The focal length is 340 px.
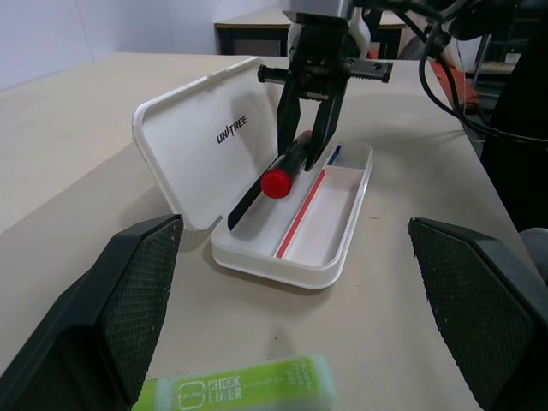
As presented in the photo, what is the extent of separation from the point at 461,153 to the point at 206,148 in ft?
0.894

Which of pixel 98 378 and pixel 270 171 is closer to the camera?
pixel 98 378

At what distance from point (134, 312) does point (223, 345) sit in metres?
0.108

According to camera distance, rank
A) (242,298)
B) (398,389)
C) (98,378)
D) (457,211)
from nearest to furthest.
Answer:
(98,378)
(398,389)
(242,298)
(457,211)

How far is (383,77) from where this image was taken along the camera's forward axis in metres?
0.251

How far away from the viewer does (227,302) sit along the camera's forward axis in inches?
7.46

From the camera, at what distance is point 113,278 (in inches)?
2.51

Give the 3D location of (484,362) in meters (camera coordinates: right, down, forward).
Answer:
(0.043, 0.032, 0.068)

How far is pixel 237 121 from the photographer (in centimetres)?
27.7

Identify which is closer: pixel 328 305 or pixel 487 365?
pixel 487 365

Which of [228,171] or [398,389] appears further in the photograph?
[228,171]

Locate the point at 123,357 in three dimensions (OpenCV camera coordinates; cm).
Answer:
(-2.9, 2.9, 6.4)

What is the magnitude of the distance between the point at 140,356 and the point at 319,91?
0.243 metres

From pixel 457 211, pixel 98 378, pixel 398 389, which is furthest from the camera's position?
pixel 457 211

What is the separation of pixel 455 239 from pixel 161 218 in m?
0.078

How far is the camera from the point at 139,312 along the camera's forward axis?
0.071 metres

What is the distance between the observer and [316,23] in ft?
0.799

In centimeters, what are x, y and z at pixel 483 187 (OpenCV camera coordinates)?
(18.6, -1.7, 29.5)

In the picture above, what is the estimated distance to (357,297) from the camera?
0.622 ft

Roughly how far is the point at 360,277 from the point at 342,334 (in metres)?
0.044

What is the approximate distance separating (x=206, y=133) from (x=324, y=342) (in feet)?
0.530

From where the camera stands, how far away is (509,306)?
2.45 inches

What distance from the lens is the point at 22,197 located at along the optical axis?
30.2cm
